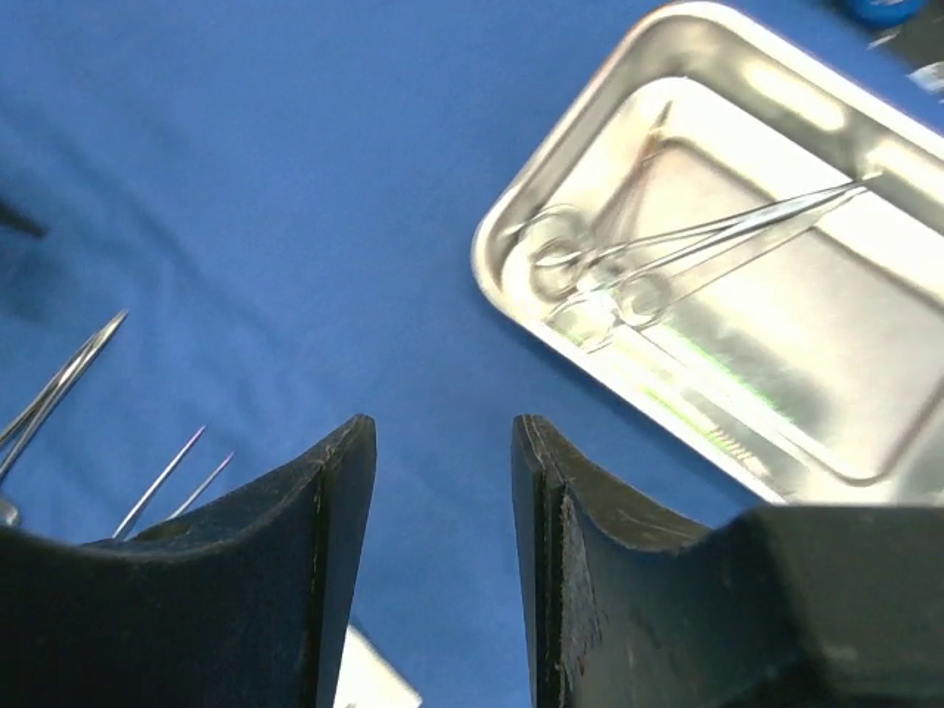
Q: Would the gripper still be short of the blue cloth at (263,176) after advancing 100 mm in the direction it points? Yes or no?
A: yes
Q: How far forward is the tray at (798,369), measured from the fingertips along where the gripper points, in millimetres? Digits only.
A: 80
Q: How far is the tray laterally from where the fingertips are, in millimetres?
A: right by 159
